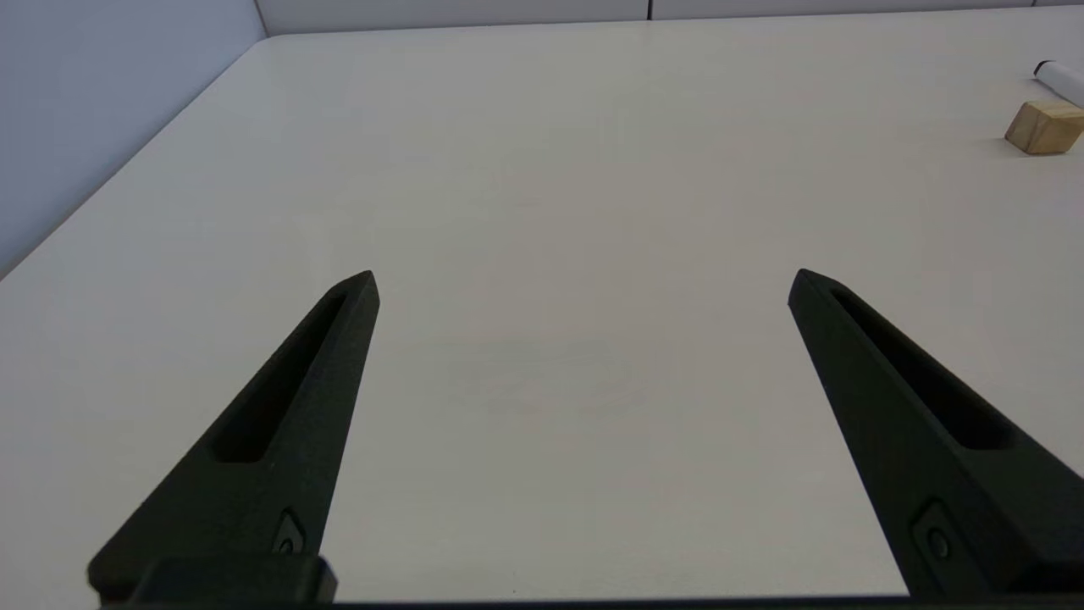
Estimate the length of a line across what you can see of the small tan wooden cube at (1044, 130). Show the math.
Actual size ≈ 3.3 cm
Opposite edges: (1044, 100), (1044, 153)
Size in the image = 153 - 100 = 53 px
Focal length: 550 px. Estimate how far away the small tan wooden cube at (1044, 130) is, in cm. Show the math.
Depth = focal length × actual size / size in the image = 550 × 3.3 / 53 = 34.2 cm
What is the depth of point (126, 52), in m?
0.376
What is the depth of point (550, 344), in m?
0.236
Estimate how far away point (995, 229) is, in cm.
28.9
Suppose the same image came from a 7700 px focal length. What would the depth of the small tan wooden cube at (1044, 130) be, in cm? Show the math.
Depth = focal length × actual size / size in the image = 7700 × 3.3 / 53 = 479.4 cm
